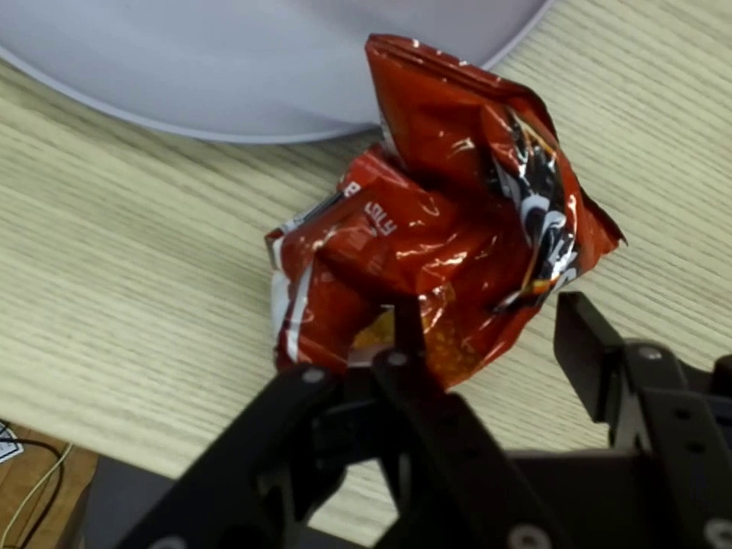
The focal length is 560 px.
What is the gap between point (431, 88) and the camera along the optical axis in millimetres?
144

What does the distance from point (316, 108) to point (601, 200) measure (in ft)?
0.405

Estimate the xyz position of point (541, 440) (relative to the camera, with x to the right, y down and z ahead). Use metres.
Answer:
(0.075, 0.070, 0.234)

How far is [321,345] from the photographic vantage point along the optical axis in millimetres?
154

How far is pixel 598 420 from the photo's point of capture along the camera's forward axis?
13.8 cm

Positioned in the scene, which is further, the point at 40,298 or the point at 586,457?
the point at 40,298

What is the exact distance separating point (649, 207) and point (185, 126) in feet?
0.618

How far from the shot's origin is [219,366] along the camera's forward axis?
21.6 centimetres

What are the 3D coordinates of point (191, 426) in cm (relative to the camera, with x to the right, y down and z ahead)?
(-6.7, 5.8, 21.7)

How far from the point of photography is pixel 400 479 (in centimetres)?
11.1

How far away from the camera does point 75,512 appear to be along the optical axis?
0.714 meters

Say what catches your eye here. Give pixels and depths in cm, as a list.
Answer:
- red snack bag (422,229): 15.5 cm

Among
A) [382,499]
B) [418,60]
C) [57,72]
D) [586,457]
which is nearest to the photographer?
[586,457]

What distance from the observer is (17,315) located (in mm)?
206

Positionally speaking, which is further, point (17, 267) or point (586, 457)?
point (17, 267)

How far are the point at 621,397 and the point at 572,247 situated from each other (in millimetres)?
43

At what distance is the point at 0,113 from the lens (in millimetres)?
199

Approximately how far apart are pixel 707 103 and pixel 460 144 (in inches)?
6.08
